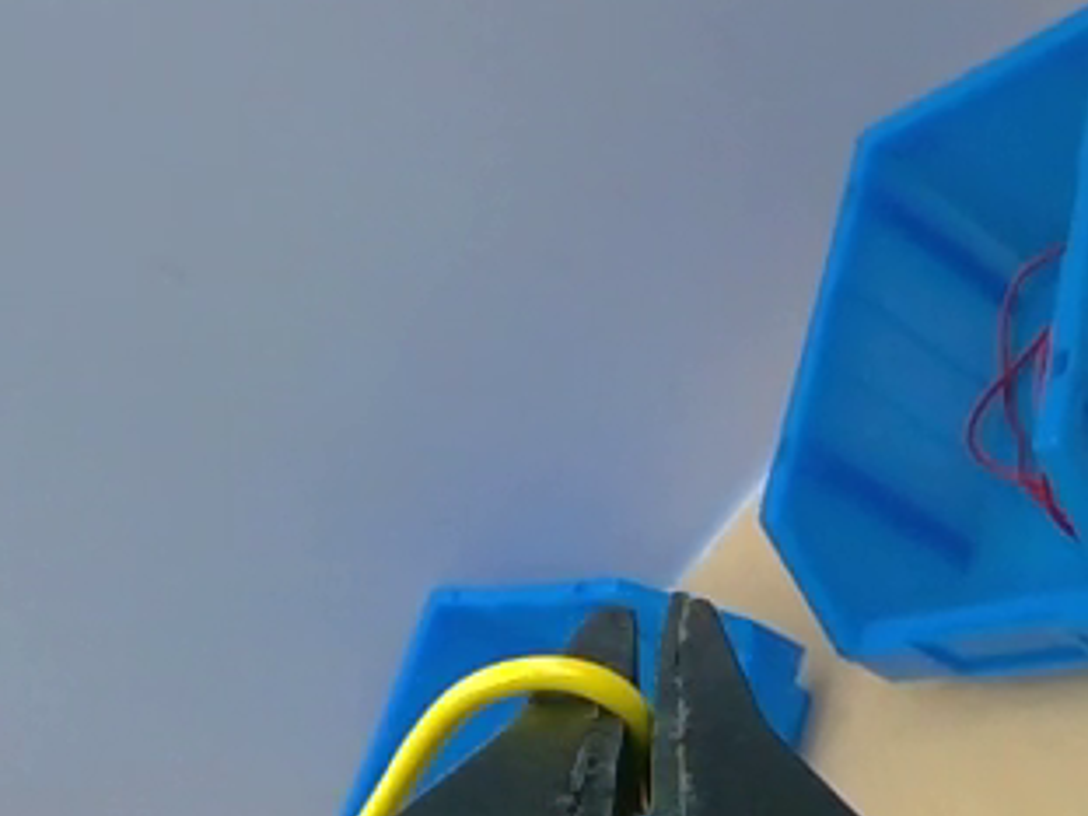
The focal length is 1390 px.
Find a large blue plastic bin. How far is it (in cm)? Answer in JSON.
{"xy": [1002, 187], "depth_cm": 62.6}
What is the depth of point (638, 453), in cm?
76.6
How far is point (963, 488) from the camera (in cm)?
61.0
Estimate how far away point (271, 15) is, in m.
0.606
